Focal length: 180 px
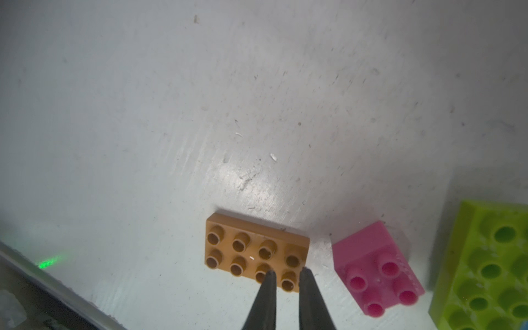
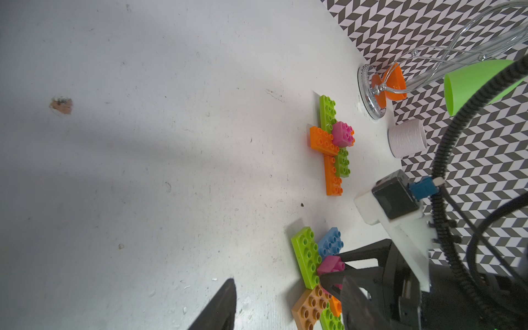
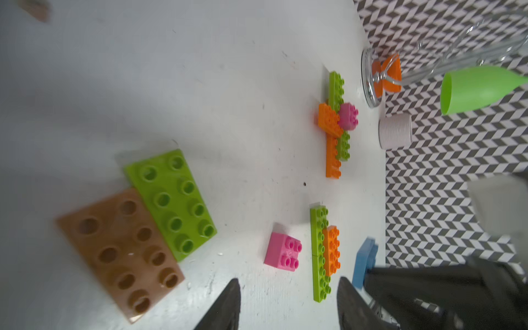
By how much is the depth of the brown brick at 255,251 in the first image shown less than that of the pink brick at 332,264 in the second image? 120 millimeters.
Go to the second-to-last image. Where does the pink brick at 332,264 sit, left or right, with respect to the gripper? Right.
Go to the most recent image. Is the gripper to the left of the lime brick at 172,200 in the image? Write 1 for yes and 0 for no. 0
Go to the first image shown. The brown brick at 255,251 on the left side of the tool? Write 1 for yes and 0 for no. 1
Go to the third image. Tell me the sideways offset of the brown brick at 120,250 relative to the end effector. Left: 82 millimeters.
